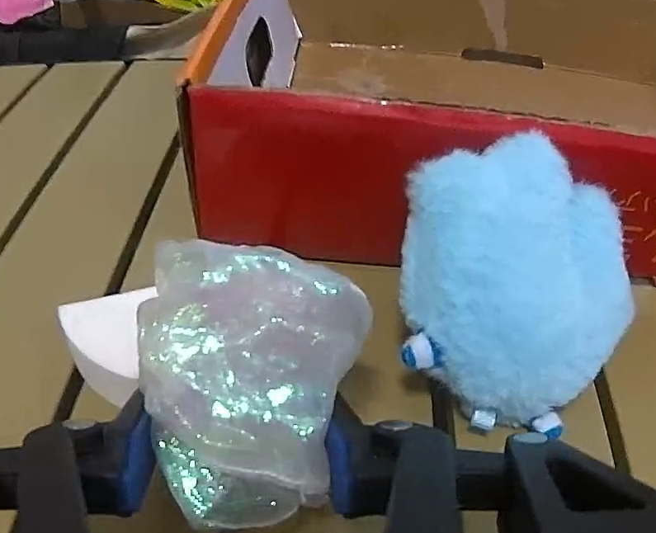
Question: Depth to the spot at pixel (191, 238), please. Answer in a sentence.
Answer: In camera coordinates, the spot at pixel (191, 238) has a depth of 24.7cm.

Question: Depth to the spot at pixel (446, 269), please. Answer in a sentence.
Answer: In camera coordinates, the spot at pixel (446, 269) has a depth of 16.7cm.

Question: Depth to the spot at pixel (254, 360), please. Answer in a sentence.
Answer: In camera coordinates, the spot at pixel (254, 360) has a depth of 11.8cm.

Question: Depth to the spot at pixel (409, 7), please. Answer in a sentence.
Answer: In camera coordinates, the spot at pixel (409, 7) has a depth of 38.5cm.

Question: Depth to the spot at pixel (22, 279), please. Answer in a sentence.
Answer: In camera coordinates, the spot at pixel (22, 279) has a depth of 22.3cm.

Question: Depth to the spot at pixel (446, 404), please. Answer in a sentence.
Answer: In camera coordinates, the spot at pixel (446, 404) has a depth of 19.1cm.

